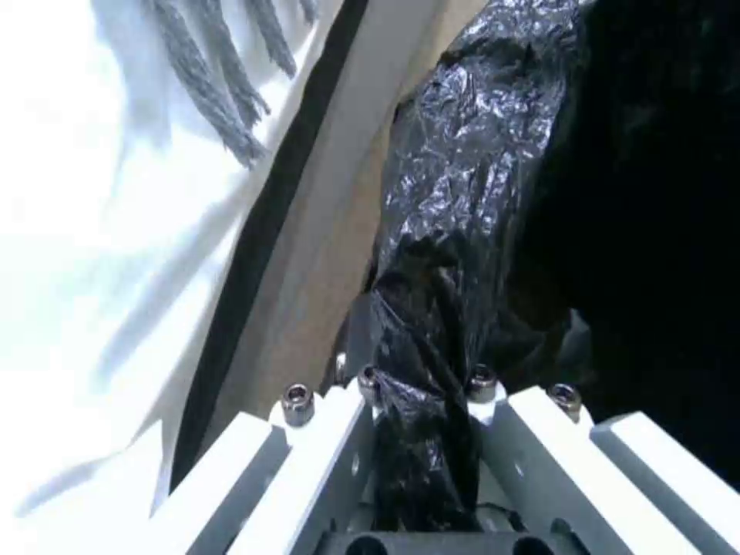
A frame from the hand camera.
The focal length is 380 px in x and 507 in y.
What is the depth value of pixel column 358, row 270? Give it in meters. Approximately 0.622 m.
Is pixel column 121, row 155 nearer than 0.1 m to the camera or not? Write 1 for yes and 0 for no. 0
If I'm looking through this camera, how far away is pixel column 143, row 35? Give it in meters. Approximately 0.200 m.
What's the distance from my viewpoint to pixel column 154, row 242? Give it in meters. Approximately 0.208 m.
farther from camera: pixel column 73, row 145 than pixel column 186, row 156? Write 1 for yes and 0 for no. 0
